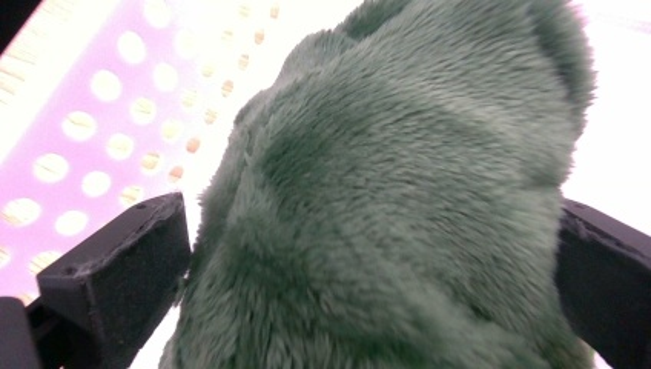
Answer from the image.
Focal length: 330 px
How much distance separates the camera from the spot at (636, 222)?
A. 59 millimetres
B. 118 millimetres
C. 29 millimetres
B. 118 millimetres
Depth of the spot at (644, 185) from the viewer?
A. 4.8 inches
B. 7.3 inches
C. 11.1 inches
A. 4.8 inches
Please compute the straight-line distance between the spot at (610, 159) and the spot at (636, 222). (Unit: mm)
25 millimetres
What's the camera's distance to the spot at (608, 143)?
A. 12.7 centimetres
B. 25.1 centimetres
A. 12.7 centimetres
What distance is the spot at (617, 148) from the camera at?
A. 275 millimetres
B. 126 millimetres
B. 126 millimetres
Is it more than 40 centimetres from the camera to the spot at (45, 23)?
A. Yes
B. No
B. No
